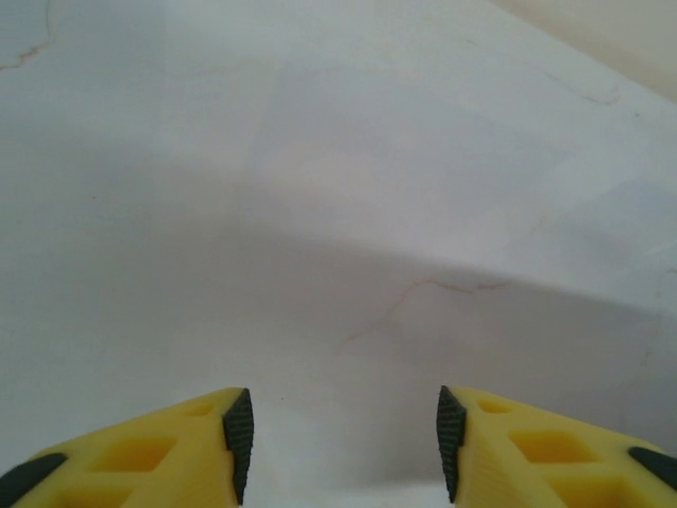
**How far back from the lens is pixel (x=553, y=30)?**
approximately 40.0 cm

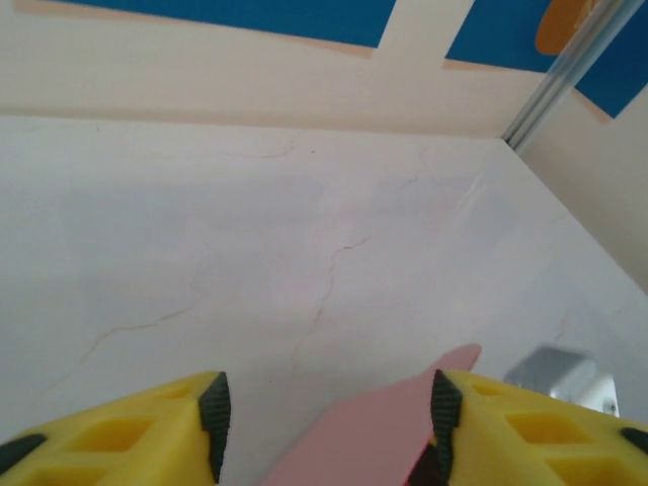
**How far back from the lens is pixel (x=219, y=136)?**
approximately 52.9 cm

